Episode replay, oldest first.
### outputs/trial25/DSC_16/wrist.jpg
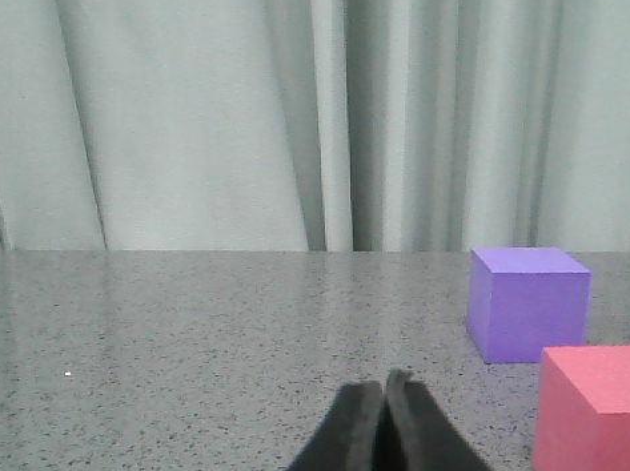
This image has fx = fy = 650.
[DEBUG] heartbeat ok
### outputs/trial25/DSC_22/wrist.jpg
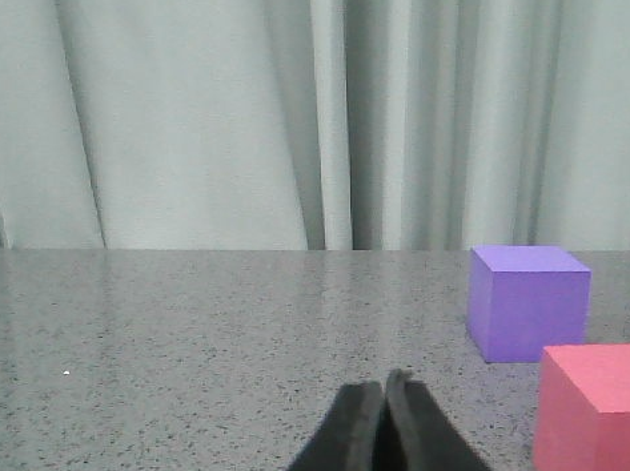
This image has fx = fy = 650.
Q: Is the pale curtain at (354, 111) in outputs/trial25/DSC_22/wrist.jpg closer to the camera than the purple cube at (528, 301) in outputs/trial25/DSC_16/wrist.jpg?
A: no
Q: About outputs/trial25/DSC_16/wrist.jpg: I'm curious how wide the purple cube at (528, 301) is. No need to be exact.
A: 3 inches
